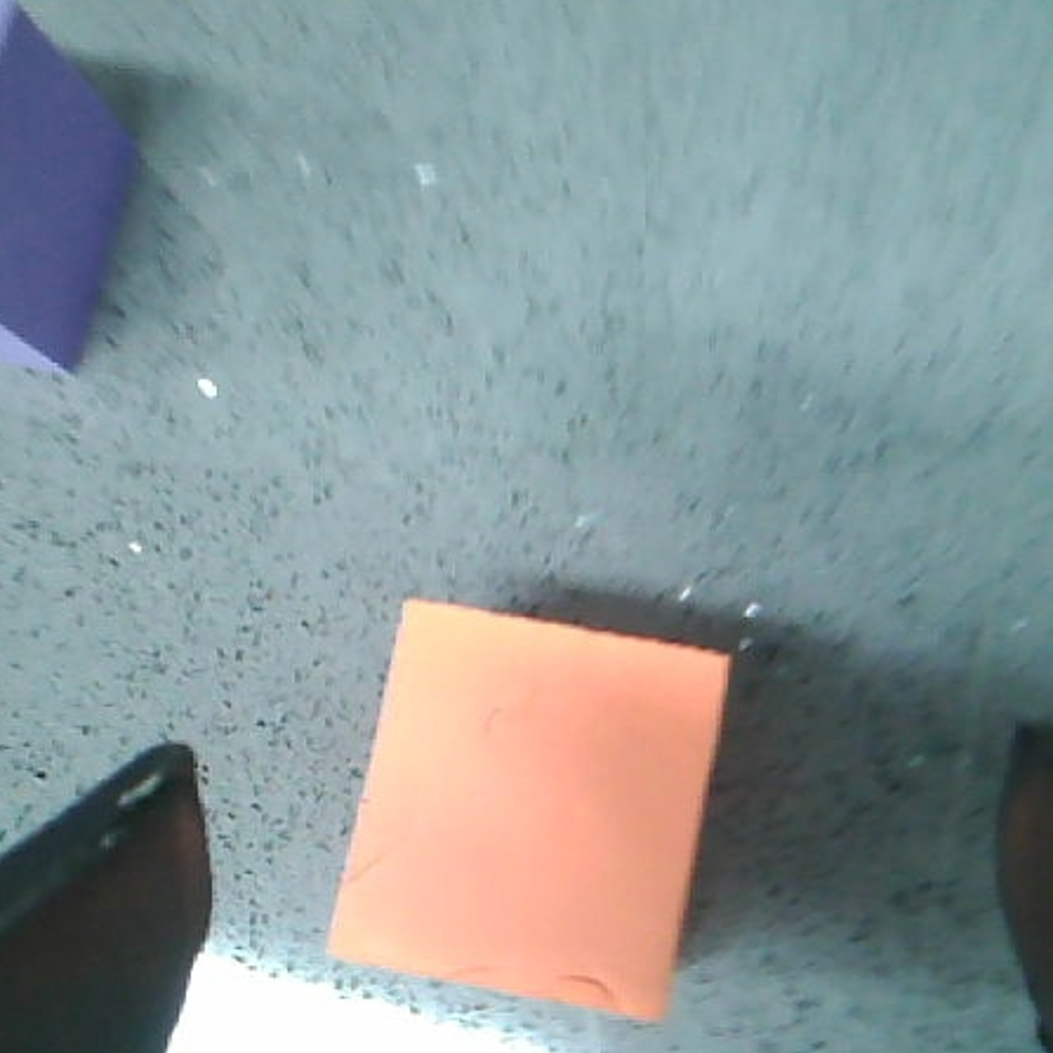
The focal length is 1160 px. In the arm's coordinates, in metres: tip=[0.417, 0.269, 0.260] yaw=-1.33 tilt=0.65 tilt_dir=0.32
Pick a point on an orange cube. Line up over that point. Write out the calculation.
Orange cube: pixel (542, 755)
Going straight down, the gripper lands at: (659, 832)
Gap right in the image ~ -0.019 m
Gap up in the image ~ 0.013 m
Image right, in the arm's axes = (cos(yaw), sin(yaw)) = (cos(-1.33), sin(-1.33)) = (0.238, -0.971)
Image up, in the arm's axes = (-sin(yaw), cos(yaw)) = (0.971, 0.238)
Move = gap right * image right + gap up * image up = -0.019 * (0.238, -0.971) + 0.013 * (0.971, 0.238) = (0.008, 0.022) m
Goal = tip + move = (0.417, 0.269) + (0.008, 0.022) = (0.425, 0.291) m
Distance to move = sqrt(0.008**2 + 0.022**2) = 0.023 m
Already lined up (within 0.02 m)? 0.023 >= 0.02, so no
